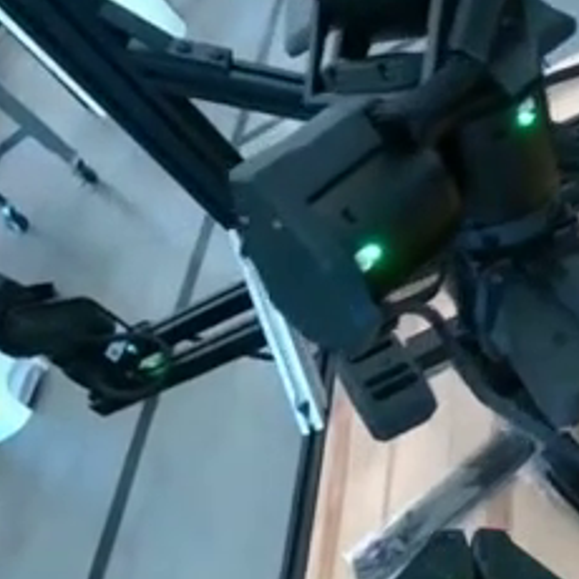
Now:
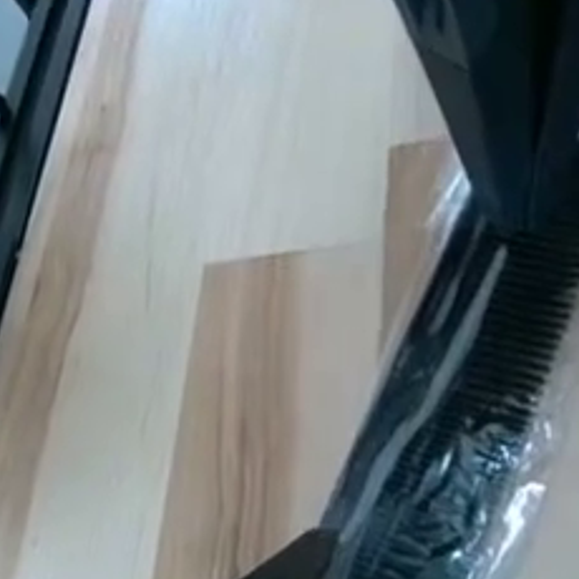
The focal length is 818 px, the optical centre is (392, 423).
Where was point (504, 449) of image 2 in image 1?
out of view
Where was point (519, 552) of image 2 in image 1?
out of view
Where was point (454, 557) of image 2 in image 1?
out of view
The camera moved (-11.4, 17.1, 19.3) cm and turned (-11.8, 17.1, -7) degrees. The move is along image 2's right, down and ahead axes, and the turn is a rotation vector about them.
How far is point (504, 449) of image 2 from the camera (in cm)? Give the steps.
Same point in image 1: out of view, so can't triangulate
Estimated depth ≈ 14.7 cm
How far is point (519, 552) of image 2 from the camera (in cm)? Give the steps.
Same point in image 1: out of view, so can't triangulate
Estimated depth ≈ 13.9 cm
